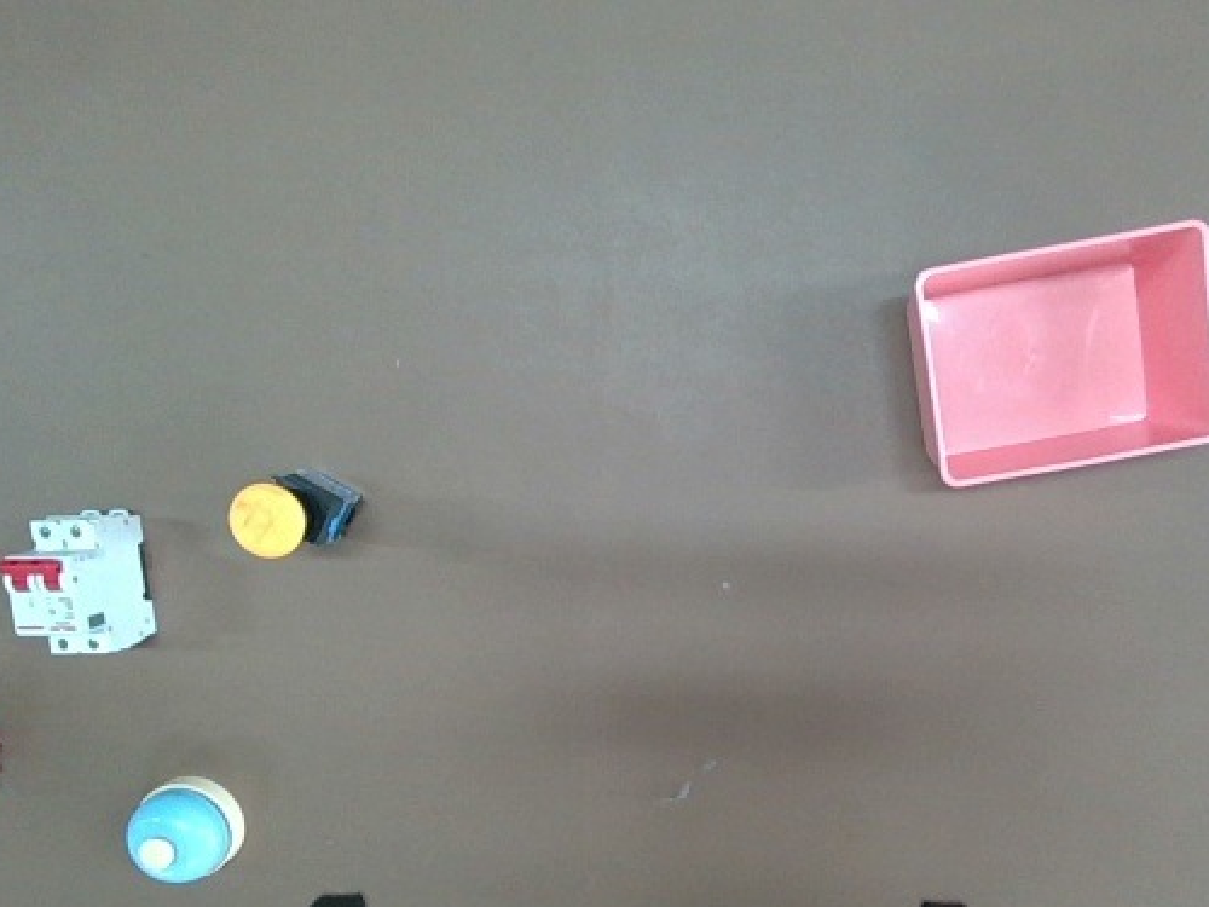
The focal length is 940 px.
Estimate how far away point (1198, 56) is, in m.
0.499
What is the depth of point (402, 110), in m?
0.511
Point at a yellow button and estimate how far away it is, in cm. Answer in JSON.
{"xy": [264, 509], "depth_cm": 47.9}
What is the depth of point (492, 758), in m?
0.585
